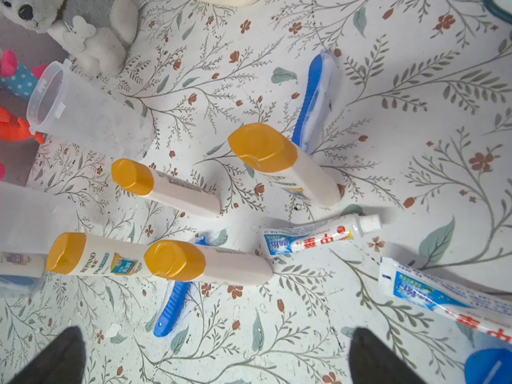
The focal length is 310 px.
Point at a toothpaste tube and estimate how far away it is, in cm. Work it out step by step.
Position in the image: (498, 318)
Edges: (484, 333), (498, 298)
Size in pixels = sqrt((498 - 484)**2 + (333 - 298)**2) = 38 px
Physical size ~ 2.3 cm
Distance = focal length * physical size / size in pixels = 310 * 2.3 / 38 = 18.8 cm
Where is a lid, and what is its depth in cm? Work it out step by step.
Position in the image: (262, 147)
Edges: (238, 128), (288, 168)
Size in pixels = sqrt((288 - 238)**2 + (168 - 128)**2) = 64 px
Physical size ~ 3.8 cm
Distance = focal length * physical size / size in pixels = 310 * 3.8 / 64 = 18.4 cm
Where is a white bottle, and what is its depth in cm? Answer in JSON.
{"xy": [139, 180], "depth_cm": 24.9}
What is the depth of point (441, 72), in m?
0.245
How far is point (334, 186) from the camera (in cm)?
25.5
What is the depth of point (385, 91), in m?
0.267
